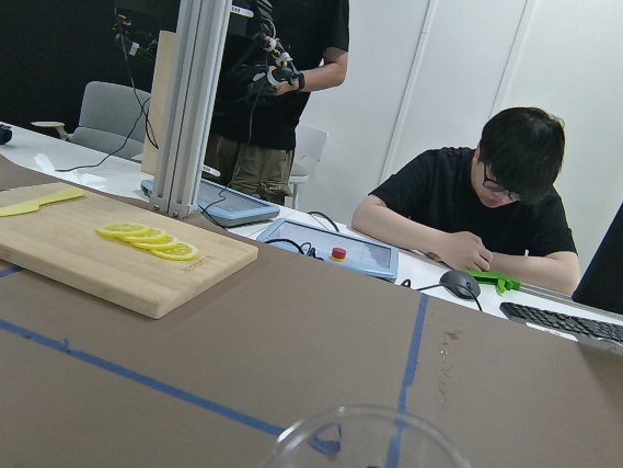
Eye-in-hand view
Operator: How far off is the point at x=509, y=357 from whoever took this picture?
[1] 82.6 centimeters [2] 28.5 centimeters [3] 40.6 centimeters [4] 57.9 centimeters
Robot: 4
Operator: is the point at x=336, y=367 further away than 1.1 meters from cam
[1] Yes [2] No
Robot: 2
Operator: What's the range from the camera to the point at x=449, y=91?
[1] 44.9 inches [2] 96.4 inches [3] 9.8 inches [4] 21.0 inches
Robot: 2
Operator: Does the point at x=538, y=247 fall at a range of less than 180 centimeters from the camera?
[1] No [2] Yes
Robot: 2
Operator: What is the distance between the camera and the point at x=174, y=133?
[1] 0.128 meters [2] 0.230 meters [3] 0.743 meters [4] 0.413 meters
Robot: 3
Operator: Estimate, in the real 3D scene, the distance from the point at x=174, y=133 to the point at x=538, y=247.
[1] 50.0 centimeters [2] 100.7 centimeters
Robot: 2
